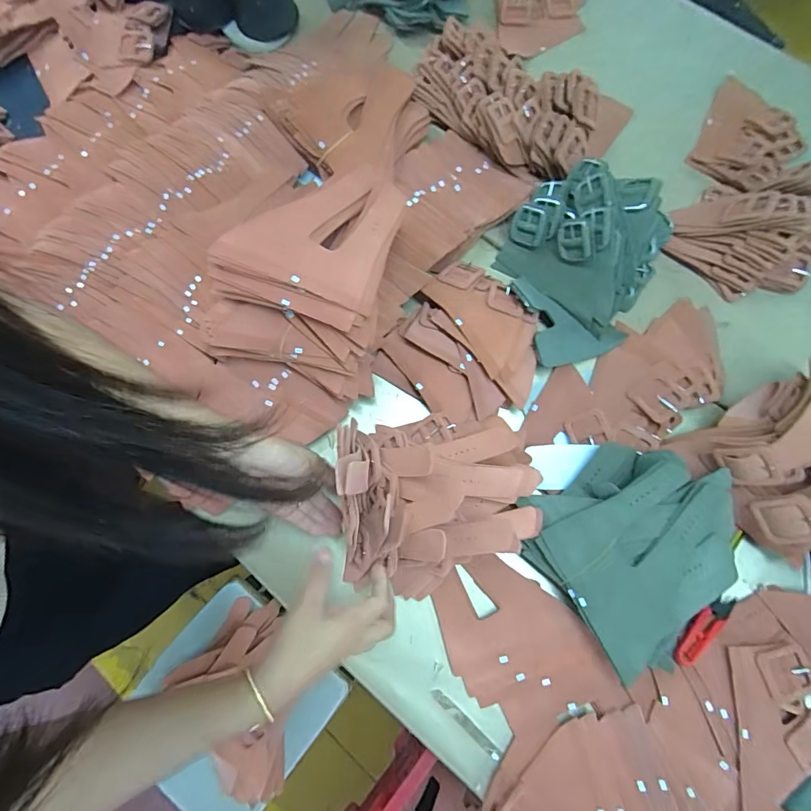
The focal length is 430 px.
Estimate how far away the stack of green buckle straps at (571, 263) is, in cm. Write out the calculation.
Edges: (632, 179), (545, 368)
Actual size ~ 25.6 cm
Apparent size = sqrt((632 - 545)**2 + (368 - 179)**2) = 208 px
Distance = focal length * actual size / apparent size = 430 * 25.6 / 208 = 52.9 cm
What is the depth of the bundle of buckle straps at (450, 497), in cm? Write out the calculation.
Edges: (340, 513), (540, 513)
Actual size ~ 21.5 cm
Apparent size = 540 - 340 = 200 px
Distance = focal length * actual size / apparent size = 430 * 21.5 / 200 = 46.2 cm
